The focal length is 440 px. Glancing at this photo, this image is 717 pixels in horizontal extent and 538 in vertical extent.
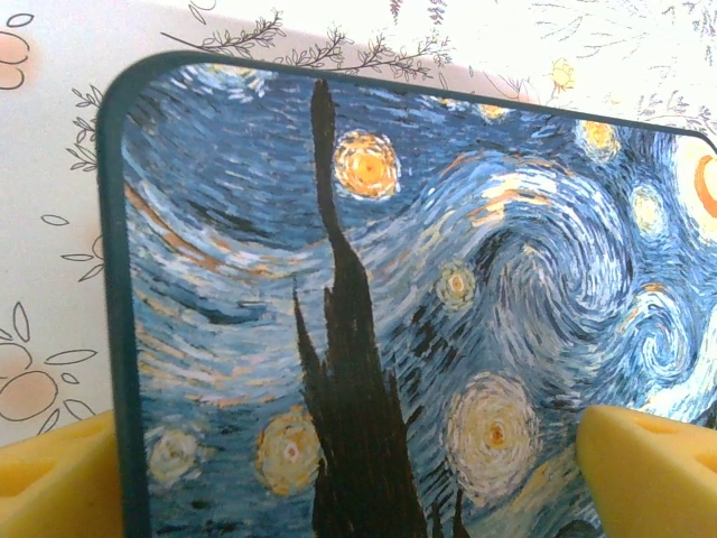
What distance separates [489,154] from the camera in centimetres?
8.8

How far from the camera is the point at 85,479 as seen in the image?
0.229 ft

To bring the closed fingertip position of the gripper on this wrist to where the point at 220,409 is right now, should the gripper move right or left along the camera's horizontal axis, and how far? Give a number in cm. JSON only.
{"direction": "left", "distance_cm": 2.2}

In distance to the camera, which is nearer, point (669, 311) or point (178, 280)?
point (178, 280)

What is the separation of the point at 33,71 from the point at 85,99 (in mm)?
14

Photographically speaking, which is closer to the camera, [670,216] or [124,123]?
[124,123]

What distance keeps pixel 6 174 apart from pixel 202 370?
0.095 m

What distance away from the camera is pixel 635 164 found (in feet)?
0.368

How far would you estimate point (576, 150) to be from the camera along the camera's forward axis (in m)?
0.101

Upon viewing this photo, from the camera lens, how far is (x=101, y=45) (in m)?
0.127

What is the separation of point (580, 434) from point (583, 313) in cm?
2.6

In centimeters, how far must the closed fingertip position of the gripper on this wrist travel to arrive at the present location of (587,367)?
5.0

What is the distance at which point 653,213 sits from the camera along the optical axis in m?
0.114

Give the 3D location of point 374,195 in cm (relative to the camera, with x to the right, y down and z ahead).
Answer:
(0.2, -1.3, 7.5)

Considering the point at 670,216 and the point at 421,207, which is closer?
the point at 421,207

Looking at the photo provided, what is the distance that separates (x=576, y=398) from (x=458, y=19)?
177 millimetres

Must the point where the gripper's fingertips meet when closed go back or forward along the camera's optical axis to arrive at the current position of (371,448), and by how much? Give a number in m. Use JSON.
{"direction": "back", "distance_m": 0.021}

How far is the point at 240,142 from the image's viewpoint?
66 mm

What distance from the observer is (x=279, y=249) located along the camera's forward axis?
6.8 cm

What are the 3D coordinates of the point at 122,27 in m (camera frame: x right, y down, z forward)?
(-0.073, -0.073, 0.131)

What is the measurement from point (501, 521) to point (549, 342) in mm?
37

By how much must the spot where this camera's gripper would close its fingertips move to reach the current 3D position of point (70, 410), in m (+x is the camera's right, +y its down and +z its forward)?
(-0.078, 0.002, 0.019)

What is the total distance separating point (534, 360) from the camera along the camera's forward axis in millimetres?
89

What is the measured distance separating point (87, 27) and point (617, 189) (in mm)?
154

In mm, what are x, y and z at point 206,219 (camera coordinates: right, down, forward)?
(-23, -7, 63)
